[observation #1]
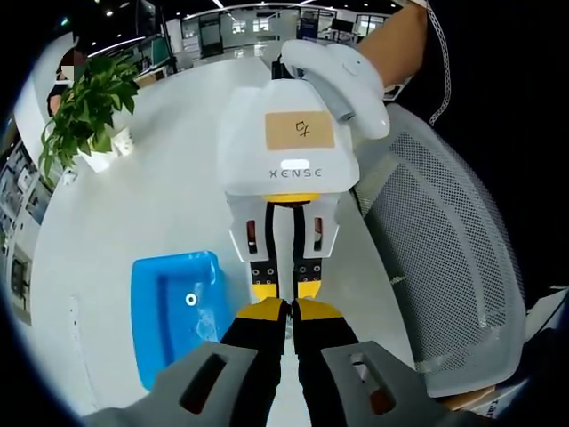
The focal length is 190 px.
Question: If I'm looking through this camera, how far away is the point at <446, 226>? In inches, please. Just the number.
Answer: 7.1

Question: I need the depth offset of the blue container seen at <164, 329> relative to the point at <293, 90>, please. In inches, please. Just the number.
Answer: 4.2

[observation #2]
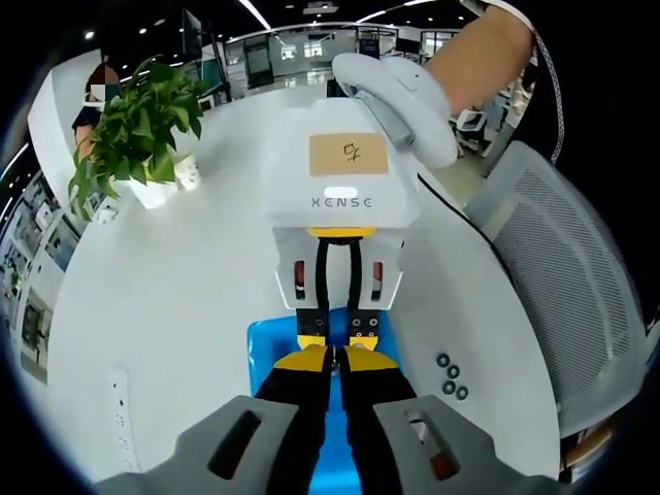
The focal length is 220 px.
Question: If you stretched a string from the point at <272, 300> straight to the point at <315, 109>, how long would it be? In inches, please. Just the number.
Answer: 8.6

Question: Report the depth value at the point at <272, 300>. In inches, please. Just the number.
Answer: 9.6

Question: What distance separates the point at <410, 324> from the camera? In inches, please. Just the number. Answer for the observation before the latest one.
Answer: 7.8

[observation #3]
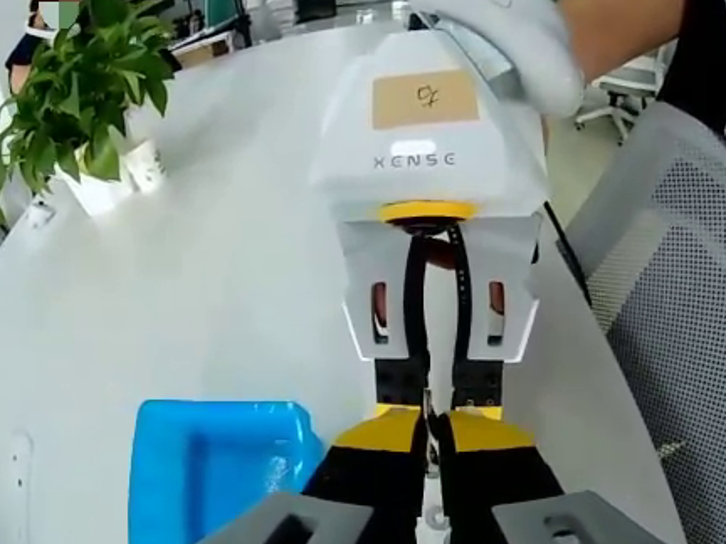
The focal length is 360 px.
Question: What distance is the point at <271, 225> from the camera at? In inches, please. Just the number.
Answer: 14.6

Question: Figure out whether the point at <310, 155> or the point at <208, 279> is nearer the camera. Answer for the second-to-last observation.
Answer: point at <310, 155>

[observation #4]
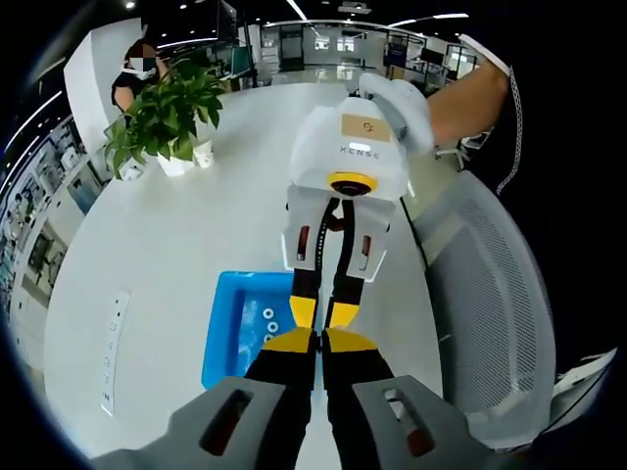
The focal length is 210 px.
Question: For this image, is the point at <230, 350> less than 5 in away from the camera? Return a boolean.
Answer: False

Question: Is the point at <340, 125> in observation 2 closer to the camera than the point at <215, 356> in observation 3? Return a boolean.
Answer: True

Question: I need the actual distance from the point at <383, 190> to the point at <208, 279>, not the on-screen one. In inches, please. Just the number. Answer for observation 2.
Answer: 11.1

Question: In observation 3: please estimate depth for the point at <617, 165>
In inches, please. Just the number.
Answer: 9.0

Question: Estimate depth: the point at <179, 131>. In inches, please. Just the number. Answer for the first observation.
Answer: 16.4

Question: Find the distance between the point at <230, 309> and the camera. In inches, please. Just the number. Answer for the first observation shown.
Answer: 7.9

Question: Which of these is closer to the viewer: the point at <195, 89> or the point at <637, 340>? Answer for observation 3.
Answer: point at <637, 340>

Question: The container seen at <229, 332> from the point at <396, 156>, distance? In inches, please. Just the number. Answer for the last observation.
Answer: 11.7

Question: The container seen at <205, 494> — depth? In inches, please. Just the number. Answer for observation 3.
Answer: 7.5

